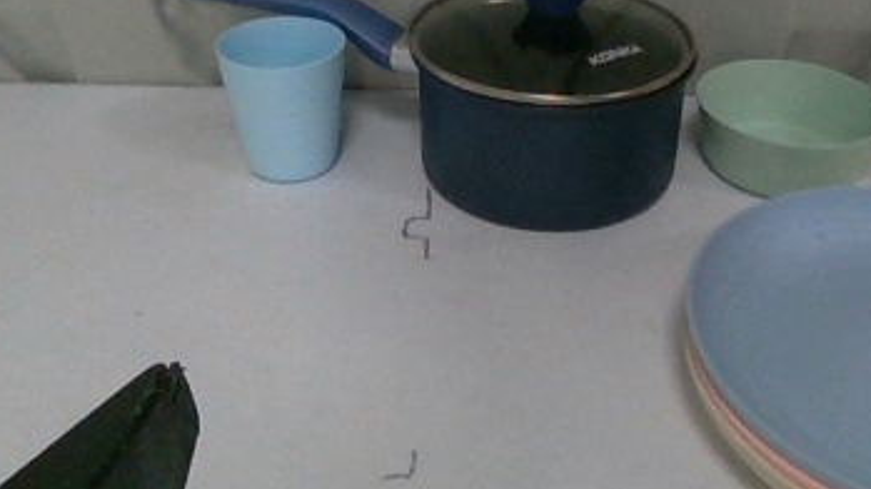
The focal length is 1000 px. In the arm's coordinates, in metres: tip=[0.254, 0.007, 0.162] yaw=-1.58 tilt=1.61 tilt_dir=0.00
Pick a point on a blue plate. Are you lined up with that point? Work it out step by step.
Blue plate: pixel (869, 323)
Where the gripper would land if it went straight down: below the picture
Offset right in the picture ~ 0.188 m
Offset up in the picture ~ 0.320 m
Picture right, in the arm's axes = (cos(yaw), sin(yaw)) = (cos(-1.58), sin(-1.58)) = (-0.009, -1.000)
Picture up, in the arm's axes = (-sin(yaw), cos(yaw)) = (1.000, -0.009)
Move = offset right * picture right + offset up * picture up = 0.188 * (-0.009, -1.000) + 0.320 * (1.000, -0.009) = (0.318, -0.191) m
New position = tip + move = (0.254, 0.007) + (0.318, -0.191) = (0.572, -0.184) m
Length of the move = sqrt(0.318**2 + (-0.191)**2) = 0.371 m
Lined up (within 0.02 m)? 0.371 >= 0.02, so no
